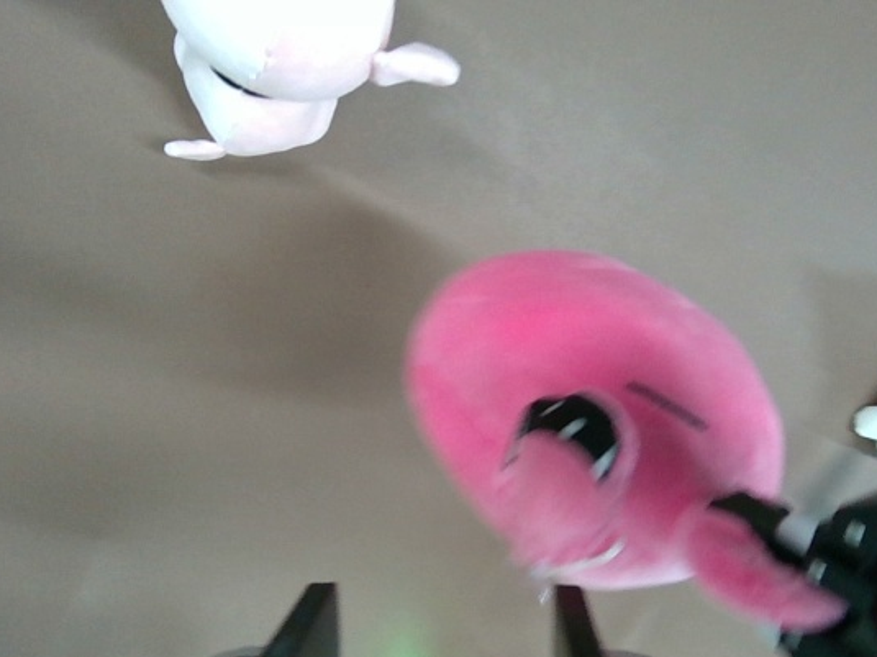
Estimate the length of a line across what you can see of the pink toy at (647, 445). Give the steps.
True span ≈ 16.1 cm
Edge pixels: (473, 504), (773, 403)
Span in the image = sqrt((773 - 473)^2 + (504 - 403)^2) = 317 px
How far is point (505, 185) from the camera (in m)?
0.489
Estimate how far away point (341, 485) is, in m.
0.553
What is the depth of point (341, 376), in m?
0.511
